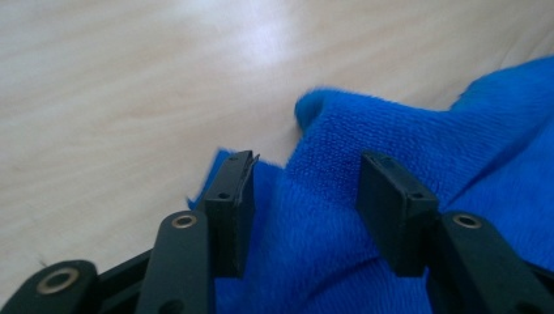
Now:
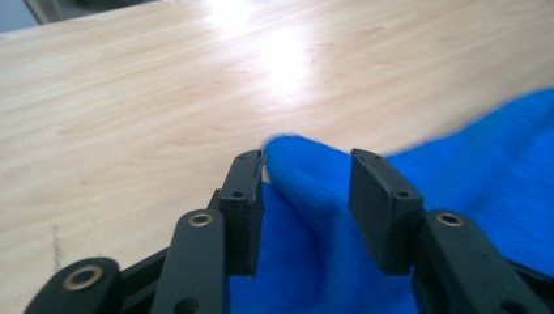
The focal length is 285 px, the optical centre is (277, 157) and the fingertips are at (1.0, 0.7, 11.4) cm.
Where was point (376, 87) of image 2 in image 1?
[364, 38]
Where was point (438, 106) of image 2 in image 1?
[434, 58]
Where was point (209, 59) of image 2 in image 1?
[168, 13]
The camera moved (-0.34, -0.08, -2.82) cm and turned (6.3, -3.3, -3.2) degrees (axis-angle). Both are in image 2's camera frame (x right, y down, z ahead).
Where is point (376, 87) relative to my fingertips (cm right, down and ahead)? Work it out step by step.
Same point in image 1: (364, 38)
Lens distortion: small
Without the rotation = (364, 38) rotated by (-6.3, 3.3, 3.2) degrees = (384, 77)
Disparity in y = 77 - 87 = -10 px
Pixels from centre = 77 - 157 = -80 px
Depth = (focal length · move down - pixels from centre · move ahead) / disparity = (285 · (-0.08) - (-80) · (-2.82)) / (-10) = (-22.8 - 225.6) / (-10) = -248.4 / (-10) = 24.8 cm
Right of the camera ≈ 8.8 cm
Down from the camera ≈ -6.2 cm
From the fingertips = (right, down, depth) - fingertips = (8.8, -6.2, 24.8) - (1.0, 0.7, 11.4) = (7.8, -6.9, 13.4) cm
If I closed now, would that point be between the fingertips? no
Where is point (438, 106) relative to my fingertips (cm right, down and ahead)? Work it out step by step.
Same point in image 1: (434, 58)
Lens distortion: small
Without the rotation = (434, 58) rotated by (-6.3, 3.3, 3.2) degrees = (455, 98)
Disparity in x = 455 - 438 = 17 px
Pixels from centre = 455 - 277 = 178 px
Depth = (focal length · move right - pixels from centre · move ahead) / disparity = (285 · (-0.34) - 178 · (-2.82)) / 17 = (-96.9 - (-501.96)) / 17 = 405.06 / 17 = 23.8 cm
Right of the camera ≈ 13.6 cm
Down from the camera ≈ -4.3 cm
From the fingertips = (right, down, depth) - fingertips = (13.6, -4.3, 23.8) - (1.0, 0.7, 11.4) = (12.6, -5.0, 12.4) cm
If I closed now, would that point be between the fingertips? no
